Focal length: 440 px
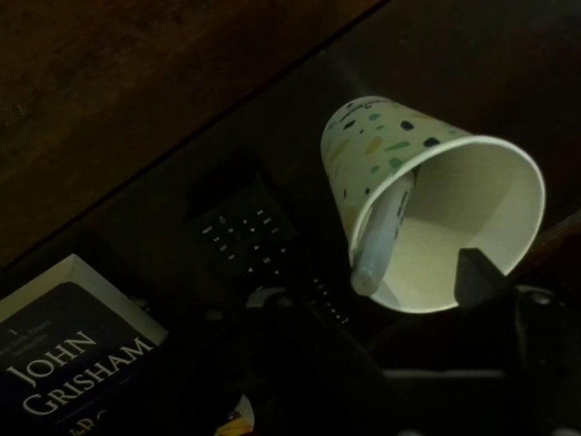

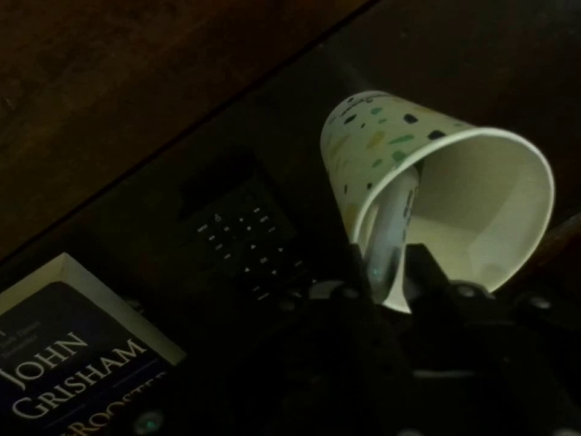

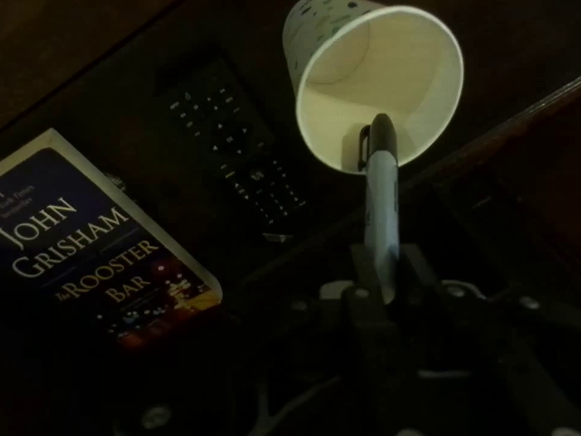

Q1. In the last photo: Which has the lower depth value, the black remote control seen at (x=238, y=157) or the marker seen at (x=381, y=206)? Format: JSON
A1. {"estimate": "marker"}

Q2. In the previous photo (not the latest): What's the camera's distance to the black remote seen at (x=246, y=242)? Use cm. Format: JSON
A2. {"estimate_cm": 26.4}

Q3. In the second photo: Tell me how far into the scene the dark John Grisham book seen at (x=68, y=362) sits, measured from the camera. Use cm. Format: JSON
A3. {"estimate_cm": 28.3}

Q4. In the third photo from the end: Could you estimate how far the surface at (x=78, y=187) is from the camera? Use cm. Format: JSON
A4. {"estimate_cm": 26.5}

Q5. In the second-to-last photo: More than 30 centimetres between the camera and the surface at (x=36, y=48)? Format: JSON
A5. {"estimate": false}

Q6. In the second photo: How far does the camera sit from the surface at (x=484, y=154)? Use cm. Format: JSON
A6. {"estimate_cm": 19.6}

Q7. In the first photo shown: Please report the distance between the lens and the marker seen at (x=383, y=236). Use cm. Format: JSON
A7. {"estimate_cm": 18.5}

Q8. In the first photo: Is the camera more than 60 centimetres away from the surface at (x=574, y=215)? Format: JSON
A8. {"estimate": false}

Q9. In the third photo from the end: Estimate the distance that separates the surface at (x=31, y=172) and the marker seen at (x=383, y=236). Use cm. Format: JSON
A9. {"estimate_cm": 20.1}

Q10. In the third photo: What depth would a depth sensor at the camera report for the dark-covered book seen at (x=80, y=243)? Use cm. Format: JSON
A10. {"estimate_cm": 34.0}

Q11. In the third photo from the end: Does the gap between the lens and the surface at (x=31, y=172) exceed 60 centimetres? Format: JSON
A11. {"estimate": false}

